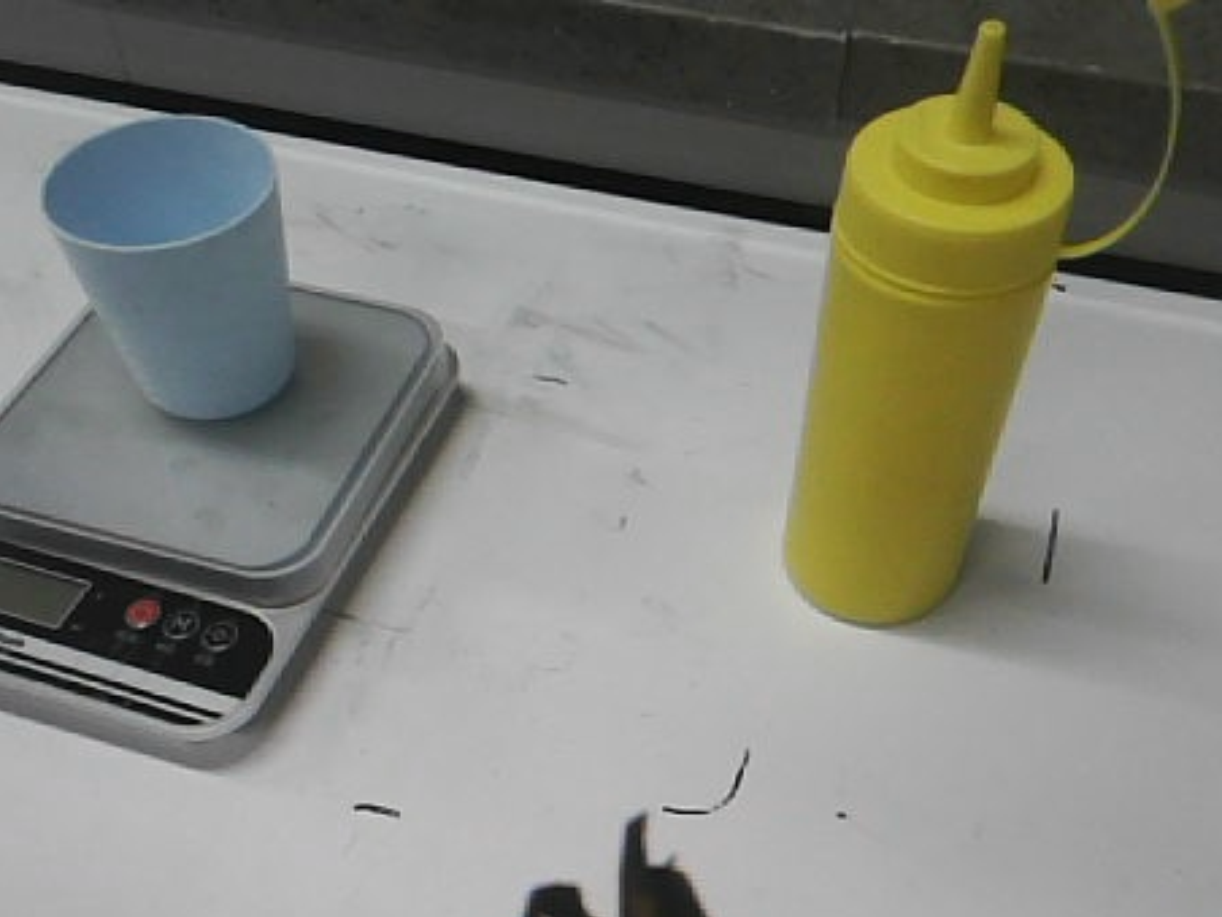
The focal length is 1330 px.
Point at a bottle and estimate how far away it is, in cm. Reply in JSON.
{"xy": [955, 201], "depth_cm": 34.8}
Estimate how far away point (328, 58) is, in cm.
63.6
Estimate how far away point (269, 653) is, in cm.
43.8
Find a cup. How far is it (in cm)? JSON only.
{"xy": [160, 204], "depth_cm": 46.1}
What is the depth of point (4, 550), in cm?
46.6
